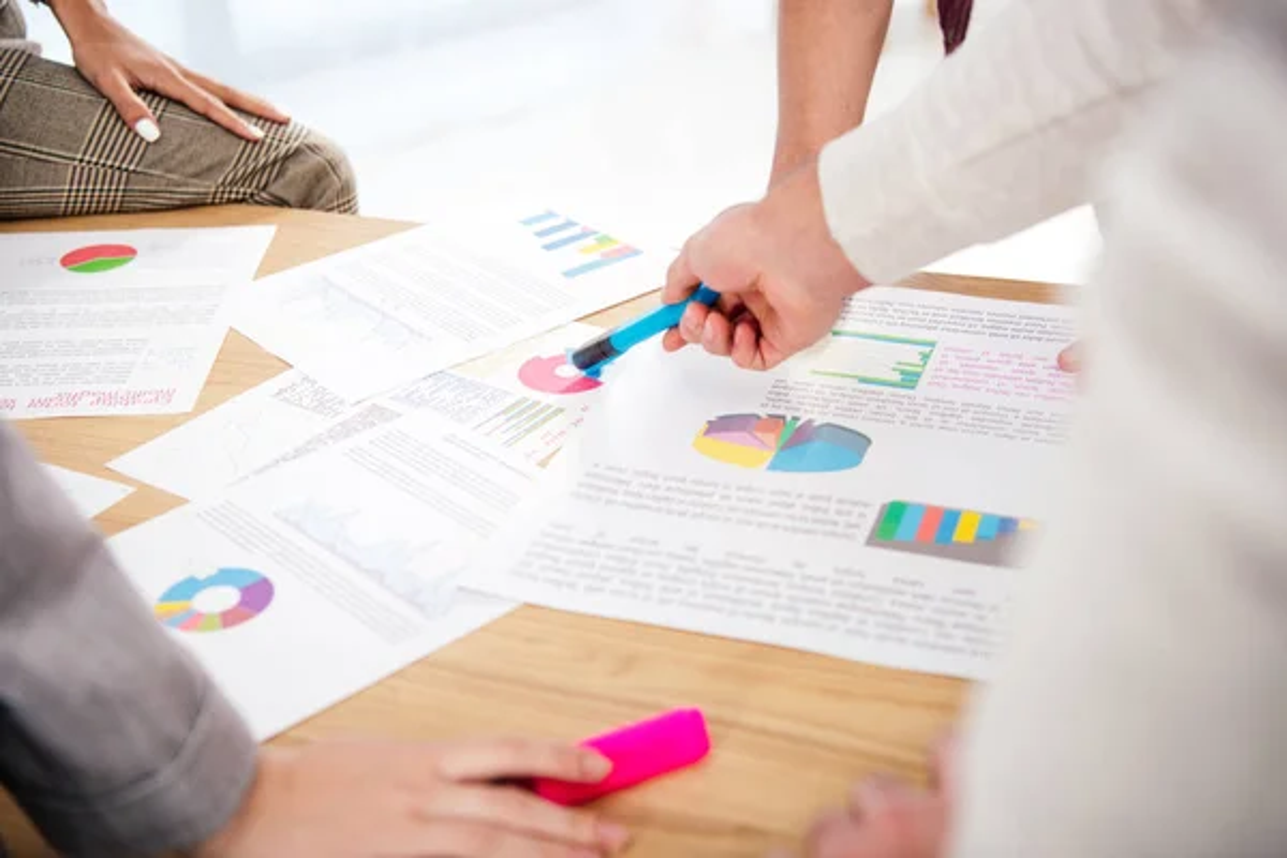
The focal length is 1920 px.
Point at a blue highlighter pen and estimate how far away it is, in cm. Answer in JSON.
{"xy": [633, 333], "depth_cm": 91.5}
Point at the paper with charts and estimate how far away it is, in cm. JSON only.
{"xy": [811, 485], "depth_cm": 81.5}
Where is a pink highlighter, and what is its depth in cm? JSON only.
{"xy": [635, 756], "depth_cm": 68.8}
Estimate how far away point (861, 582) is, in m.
0.757
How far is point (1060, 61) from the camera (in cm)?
73.8
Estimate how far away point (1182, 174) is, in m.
0.501
